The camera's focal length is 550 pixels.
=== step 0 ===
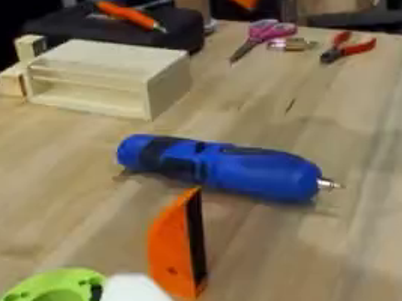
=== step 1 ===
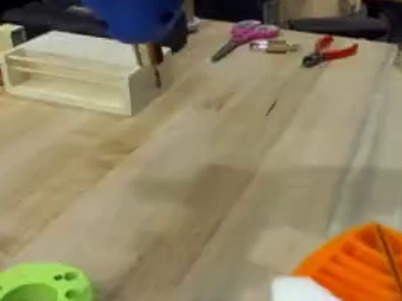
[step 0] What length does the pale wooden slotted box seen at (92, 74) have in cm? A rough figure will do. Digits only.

21

